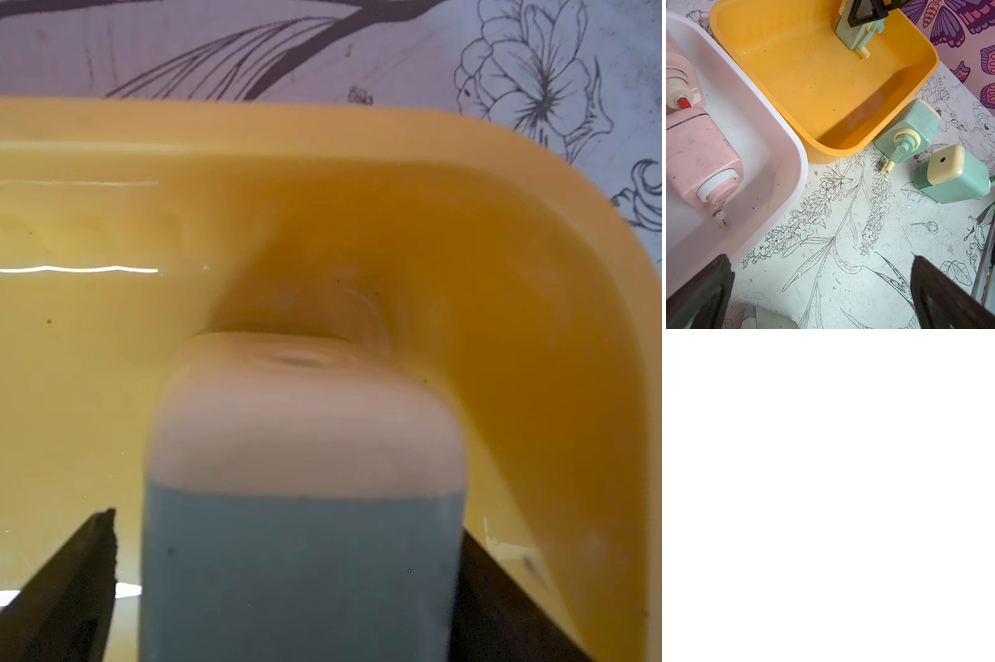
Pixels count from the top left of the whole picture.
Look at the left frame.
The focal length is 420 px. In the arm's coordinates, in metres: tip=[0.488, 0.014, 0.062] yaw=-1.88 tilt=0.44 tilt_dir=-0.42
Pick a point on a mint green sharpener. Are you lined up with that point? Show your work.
Mint green sharpener: pixel (302, 451)
Going straight down, the gripper lands at: (272, 538)
Offset right in the picture ≈ 0.003 m
Offset up in the picture ≈ 0.031 m
Picture right, in the arm's axes = (cos(yaw), sin(yaw)) = (cos(-1.88), sin(-1.88)) = (-0.304, -0.953)
Picture up, in the arm's axes = (-sin(yaw), cos(yaw)) = (0.953, -0.304)
Move = offset right * picture right + offset up * picture up = 0.003 * (-0.304, -0.953) + 0.031 * (0.953, -0.304) = (0.029, -0.012) m
Target = tip + move = (0.488, 0.014) + (0.029, -0.012) = (0.517, 0.002) m
Distance to move = sqrt(0.029^2 + (-0.012)^2) = 0.031 m
Lined up (within 0.02 m)? 0.031 >= 0.02, so no
